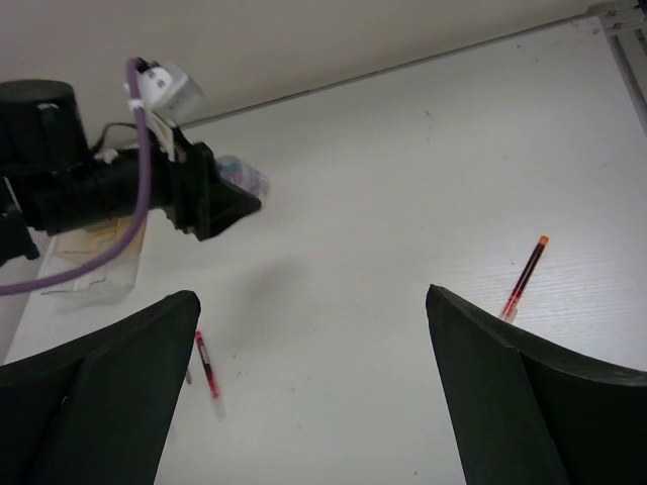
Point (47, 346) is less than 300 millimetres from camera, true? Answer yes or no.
No
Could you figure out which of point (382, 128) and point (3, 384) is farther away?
Point (382, 128)
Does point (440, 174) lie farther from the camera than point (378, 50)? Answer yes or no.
No
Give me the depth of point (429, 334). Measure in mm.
492 millimetres
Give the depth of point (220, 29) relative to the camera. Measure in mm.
672 millimetres
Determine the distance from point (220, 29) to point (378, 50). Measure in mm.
273 millimetres
